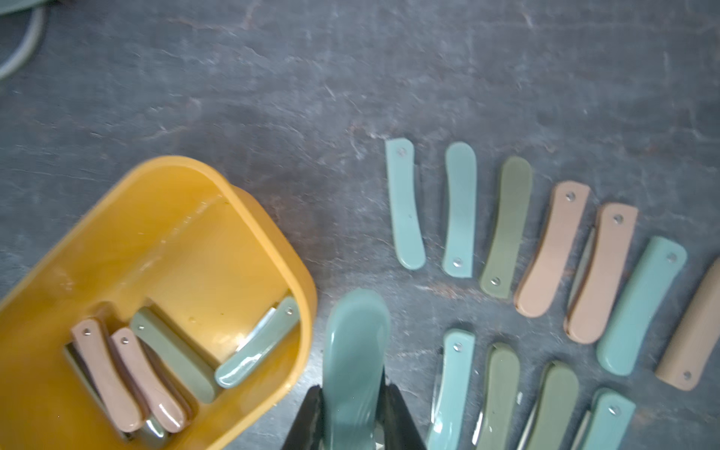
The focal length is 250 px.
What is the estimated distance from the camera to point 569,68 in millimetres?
201

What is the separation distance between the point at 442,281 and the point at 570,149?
139 mm

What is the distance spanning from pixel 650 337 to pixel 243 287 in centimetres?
32.7

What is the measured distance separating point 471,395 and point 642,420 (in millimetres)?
126

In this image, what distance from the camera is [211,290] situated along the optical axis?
229mm

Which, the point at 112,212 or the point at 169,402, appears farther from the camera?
the point at 169,402

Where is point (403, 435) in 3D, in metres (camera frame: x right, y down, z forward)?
(0.013, 0.052, 0.066)

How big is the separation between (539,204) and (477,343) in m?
0.115

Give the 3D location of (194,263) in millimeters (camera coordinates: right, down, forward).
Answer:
(-145, 33, 231)

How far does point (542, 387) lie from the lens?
19.5 centimetres

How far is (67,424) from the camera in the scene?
0.643 feet

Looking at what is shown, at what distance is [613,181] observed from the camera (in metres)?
0.194

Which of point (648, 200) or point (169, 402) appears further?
point (169, 402)

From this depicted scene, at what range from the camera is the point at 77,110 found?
0.826 ft

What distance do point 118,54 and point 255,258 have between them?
9.22 inches

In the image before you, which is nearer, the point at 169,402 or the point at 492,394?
the point at 492,394

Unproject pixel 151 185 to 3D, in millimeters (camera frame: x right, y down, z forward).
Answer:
(-142, -25, 177)

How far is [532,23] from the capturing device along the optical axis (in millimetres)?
207

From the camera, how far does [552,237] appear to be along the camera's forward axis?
190 millimetres

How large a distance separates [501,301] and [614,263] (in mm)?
82

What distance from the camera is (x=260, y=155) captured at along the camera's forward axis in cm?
22.9
